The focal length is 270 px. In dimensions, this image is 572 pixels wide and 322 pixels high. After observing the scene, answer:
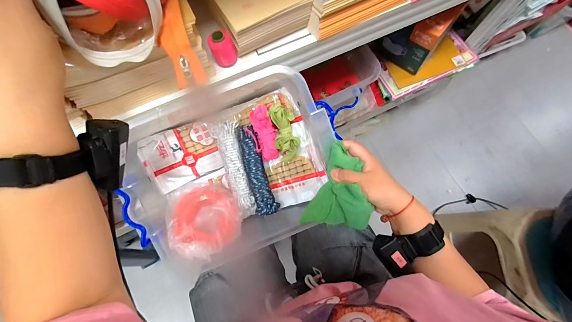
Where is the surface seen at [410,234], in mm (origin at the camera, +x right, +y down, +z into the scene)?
(176, 104, 378)

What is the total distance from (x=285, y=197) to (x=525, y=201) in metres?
1.042

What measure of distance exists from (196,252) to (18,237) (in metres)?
0.226

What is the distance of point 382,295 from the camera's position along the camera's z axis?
287mm

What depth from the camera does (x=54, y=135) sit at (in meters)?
0.216

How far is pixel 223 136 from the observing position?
0.461 meters

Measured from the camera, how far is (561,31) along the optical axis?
1.092m

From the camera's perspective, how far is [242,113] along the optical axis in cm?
47.8

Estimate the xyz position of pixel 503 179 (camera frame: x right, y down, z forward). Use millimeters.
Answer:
(834, 69, 1022)

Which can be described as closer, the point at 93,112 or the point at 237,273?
the point at 93,112

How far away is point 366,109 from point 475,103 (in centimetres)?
58.6

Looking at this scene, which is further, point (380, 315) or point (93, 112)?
point (93, 112)

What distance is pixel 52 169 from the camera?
0.701 feet

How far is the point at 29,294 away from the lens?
0.212 meters

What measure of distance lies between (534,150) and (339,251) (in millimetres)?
1039

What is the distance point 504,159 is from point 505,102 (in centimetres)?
25.0

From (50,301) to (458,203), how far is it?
3.802ft

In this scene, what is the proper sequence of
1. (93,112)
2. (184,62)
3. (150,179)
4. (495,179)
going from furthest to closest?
(495,179)
(150,179)
(93,112)
(184,62)

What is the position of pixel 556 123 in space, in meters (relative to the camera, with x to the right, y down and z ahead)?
(1.108, -0.154, 1.089)

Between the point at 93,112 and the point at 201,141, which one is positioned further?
the point at 201,141

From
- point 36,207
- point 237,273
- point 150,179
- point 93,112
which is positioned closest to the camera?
point 36,207

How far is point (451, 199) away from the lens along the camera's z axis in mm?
991

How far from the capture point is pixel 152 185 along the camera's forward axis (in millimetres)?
440
